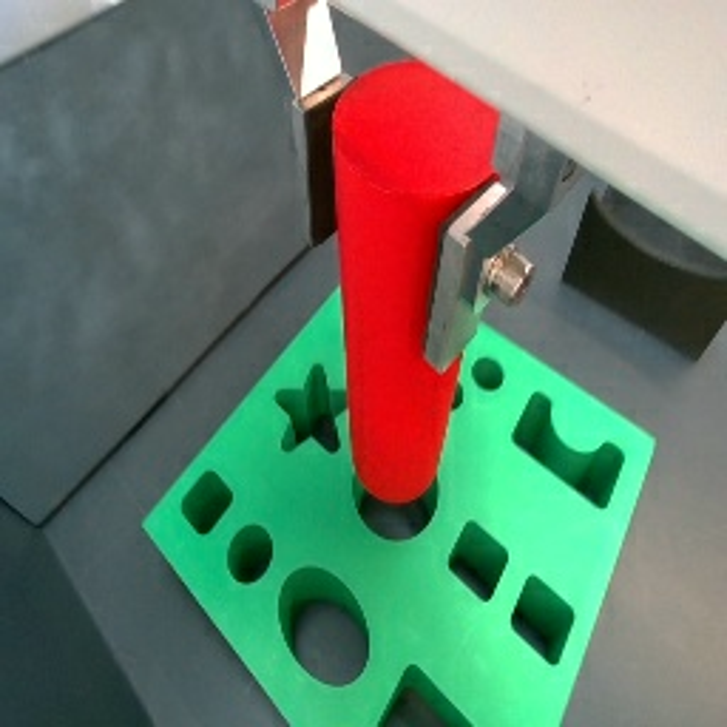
Of the surface at (719, 495) and the surface at (254, 333), the one with the larger depth is the surface at (254, 333).
Between the surface at (481, 572) and the surface at (563, 308), the one more in the foreground is the surface at (481, 572).
The difference in camera distance, the surface at (623, 359) minus the surface at (663, 648), is 10.2 centimetres.
